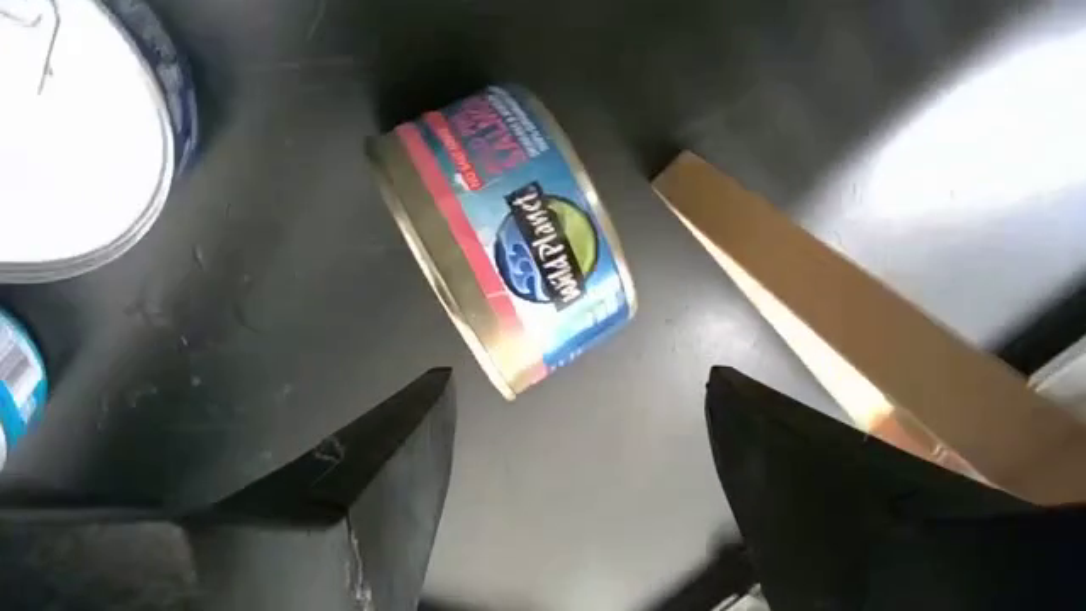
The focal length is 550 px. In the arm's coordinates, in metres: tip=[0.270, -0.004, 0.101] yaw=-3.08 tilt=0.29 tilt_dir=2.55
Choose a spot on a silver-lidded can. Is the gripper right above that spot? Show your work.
Silver-lidded can: at (99, 128)
Where the gripper would land: (560, 332)
Gap right in the image ~ -0.100 m
Gap up in the image ~ 0.041 m
Image right, in the arm's axes = (cos(yaw), sin(yaw)) = (cos(-3.08), sin(-3.08)) = (-0.998, -0.062)
Image up, in the arm's axes = (-sin(yaw), cos(yaw)) = (0.062, -0.998)
Move = gap right * image right + gap up * image up = -0.100 * (-0.998, -0.062) + 0.041 * (0.062, -0.998) = (0.102, -0.035) m
Target = tip + move = (0.270, -0.004) + (0.102, -0.035) = (0.372, -0.039) m
Length of the move = sqrt(0.102**2 + (-0.035)**2) = 0.108 m
Lined up (within 0.02 m)? 0.108 >= 0.02, so no
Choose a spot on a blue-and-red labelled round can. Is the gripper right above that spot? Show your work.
Blue-and-red labelled round can: at (487, 189)
Where the gripper would land: (560, 332)
Gap right in the image ~ -0.013 m
Gap up in the image ~ 0.031 m
Image right, in the arm's axes = (cos(yaw), sin(yaw)) = (cos(-3.08), sin(-3.08)) = (-0.998, -0.062)
Image up, in the arm's axes = (-sin(yaw), cos(yaw)) = (0.062, -0.998)
Move = gap right * image right + gap up * image up = -0.013 * (-0.998, -0.062) + 0.031 * (0.062, -0.998) = (0.015, -0.030) m
Target = tip + move = (0.270, -0.004) + (0.015, -0.030) = (0.285, -0.034) m
Length of the move = sqrt(0.015**2 + (-0.030)**2) = 0.034 m
Lined up (within 0.02 m)? 0.034 >= 0.02, so no
